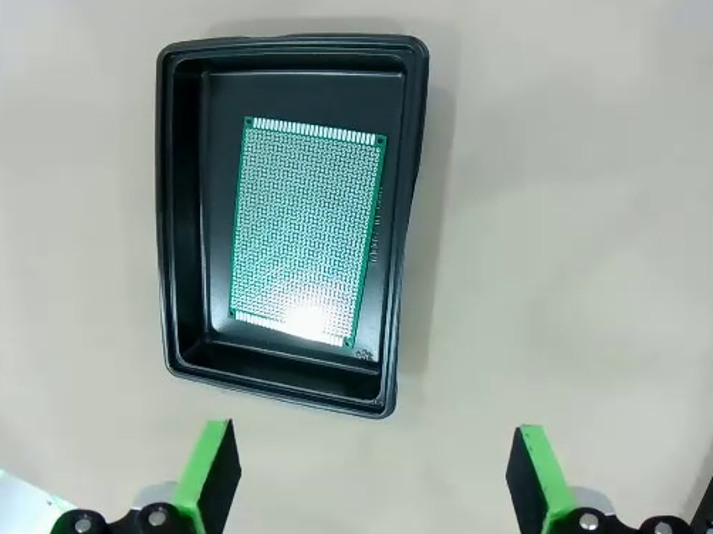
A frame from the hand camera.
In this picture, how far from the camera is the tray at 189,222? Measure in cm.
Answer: 27.9 centimetres
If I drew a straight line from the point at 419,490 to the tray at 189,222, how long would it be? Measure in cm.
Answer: 21.9 centimetres
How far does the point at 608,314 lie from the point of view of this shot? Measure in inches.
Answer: 9.7 inches
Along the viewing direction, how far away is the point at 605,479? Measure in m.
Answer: 0.270 metres
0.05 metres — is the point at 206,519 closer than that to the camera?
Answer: No
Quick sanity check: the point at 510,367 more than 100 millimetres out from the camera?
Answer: Yes
